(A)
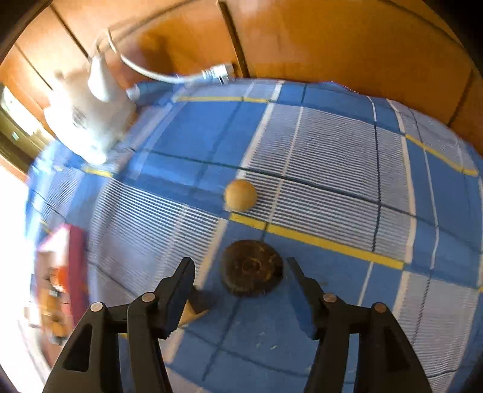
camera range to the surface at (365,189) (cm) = 13.8
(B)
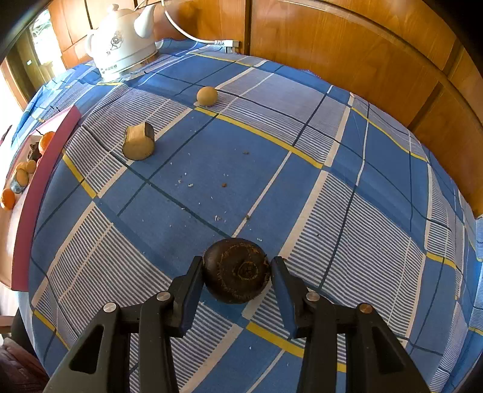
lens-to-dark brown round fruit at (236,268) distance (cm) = 10.6
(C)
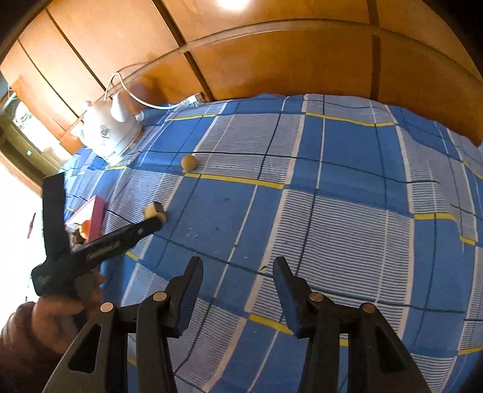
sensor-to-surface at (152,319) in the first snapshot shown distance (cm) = 6.0
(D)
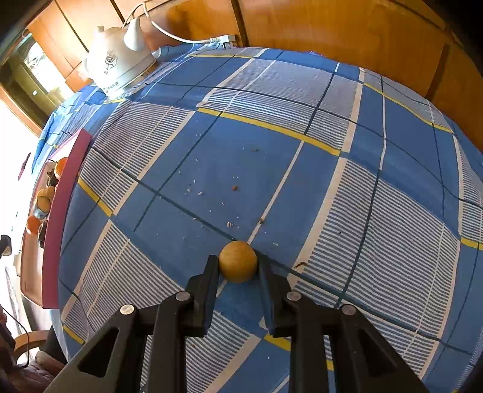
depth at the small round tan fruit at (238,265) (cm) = 10.7
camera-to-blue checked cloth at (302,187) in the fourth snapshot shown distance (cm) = 13.8
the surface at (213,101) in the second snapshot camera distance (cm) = 19.7
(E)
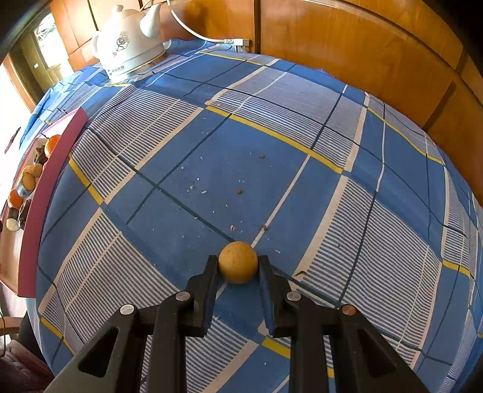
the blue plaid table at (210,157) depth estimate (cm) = 16.3
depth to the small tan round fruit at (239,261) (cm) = 10.7
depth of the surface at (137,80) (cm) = 22.7
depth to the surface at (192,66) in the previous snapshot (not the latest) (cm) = 25.2
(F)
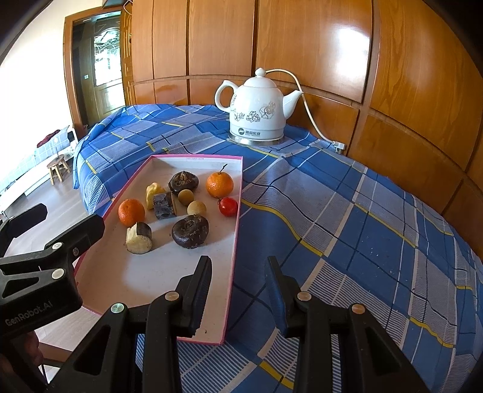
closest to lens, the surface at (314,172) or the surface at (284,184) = surface at (284,184)
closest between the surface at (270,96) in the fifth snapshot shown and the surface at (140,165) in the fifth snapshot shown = surface at (140,165) in the fifth snapshot shown
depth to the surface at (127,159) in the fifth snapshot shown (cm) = 16.7
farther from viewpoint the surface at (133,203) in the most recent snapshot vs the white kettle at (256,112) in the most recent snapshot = white kettle at (256,112) in the most recent snapshot
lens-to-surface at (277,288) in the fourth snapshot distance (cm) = 8.4
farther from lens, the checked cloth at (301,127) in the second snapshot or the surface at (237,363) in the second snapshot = checked cloth at (301,127) in the second snapshot
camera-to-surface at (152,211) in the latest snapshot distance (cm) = 26.1
